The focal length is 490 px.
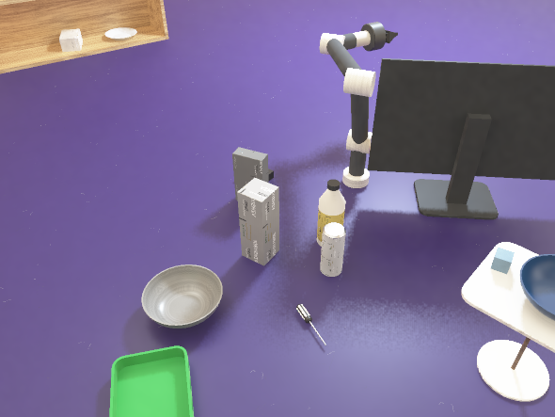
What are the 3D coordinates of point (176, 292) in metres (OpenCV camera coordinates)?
(-0.232, 0.193, 1.138)

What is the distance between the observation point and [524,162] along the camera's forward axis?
1.30 metres

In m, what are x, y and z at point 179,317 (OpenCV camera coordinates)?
(-0.214, 0.239, 1.084)

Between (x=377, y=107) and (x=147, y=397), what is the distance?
85.2 centimetres

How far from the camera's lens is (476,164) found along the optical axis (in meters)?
1.29

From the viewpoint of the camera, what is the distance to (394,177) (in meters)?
1.50

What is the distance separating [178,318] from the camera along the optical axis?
1.08 metres

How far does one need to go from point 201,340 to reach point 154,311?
0.417ft

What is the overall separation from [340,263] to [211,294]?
309 millimetres

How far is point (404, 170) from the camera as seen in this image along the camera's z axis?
4.451ft

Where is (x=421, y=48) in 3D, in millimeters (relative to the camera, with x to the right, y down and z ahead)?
(687, -759, 2311)

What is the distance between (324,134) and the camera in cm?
169.9

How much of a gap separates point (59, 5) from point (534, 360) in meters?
2.30

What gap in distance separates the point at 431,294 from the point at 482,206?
0.38 m

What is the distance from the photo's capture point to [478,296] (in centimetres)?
84.2

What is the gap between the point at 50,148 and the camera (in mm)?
1637

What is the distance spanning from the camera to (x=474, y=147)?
1.26 meters
